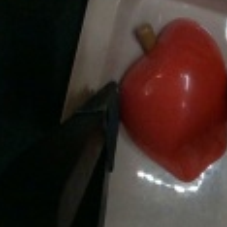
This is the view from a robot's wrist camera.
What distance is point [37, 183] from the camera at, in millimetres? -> 85 mm
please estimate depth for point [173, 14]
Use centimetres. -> 12.5 cm
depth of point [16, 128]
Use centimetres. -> 14.2 cm
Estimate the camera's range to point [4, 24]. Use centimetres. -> 13.1 cm
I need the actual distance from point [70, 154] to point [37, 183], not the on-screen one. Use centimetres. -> 1.4 cm
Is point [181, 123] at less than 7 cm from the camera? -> No
